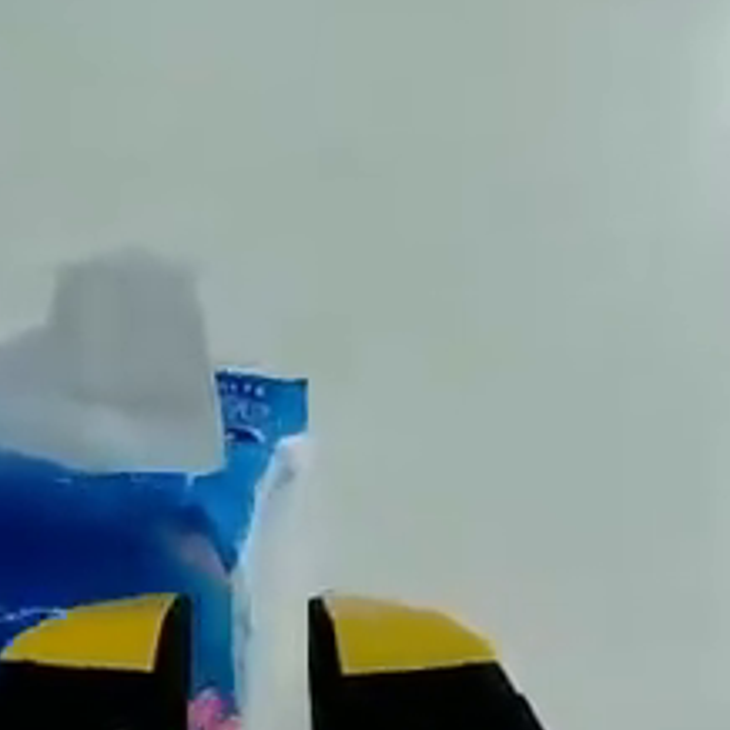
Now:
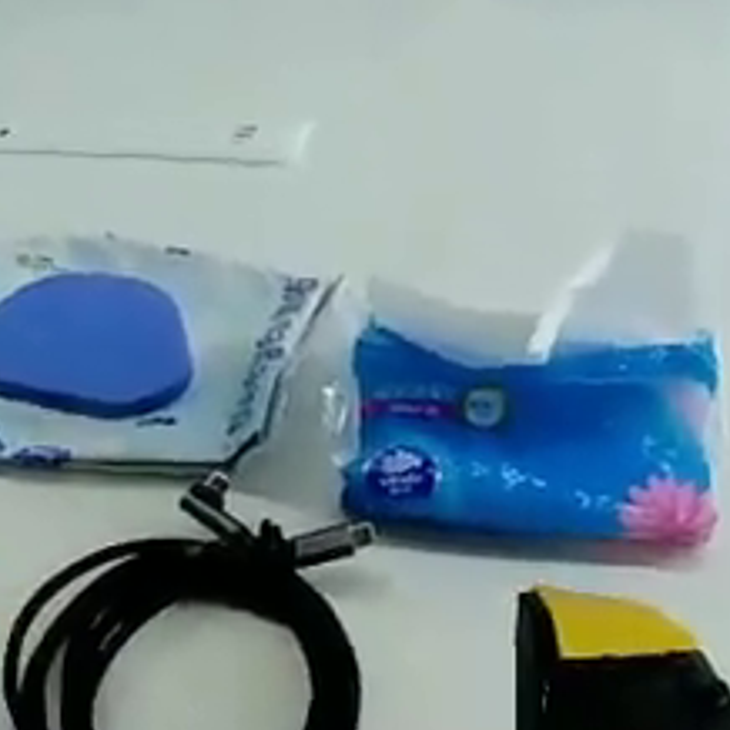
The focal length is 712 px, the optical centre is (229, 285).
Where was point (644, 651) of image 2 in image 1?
on the gripper
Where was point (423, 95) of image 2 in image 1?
[145, 1]
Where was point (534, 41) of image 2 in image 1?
out of view
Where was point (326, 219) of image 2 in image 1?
out of view
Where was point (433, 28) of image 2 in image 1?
out of view
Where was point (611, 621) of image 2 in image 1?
on the gripper
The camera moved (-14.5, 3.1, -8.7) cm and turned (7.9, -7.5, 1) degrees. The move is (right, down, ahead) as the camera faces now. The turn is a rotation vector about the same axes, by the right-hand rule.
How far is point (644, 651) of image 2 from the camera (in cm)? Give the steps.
In image 1: it moves with the camera, so can't triangulate
Estimated depth ≈ 6.9 cm
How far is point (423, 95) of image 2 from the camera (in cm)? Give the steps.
In image 1: (145, 1)
Lens distortion: too large to triangulate
Estimated depth ≈ 50.7 cm
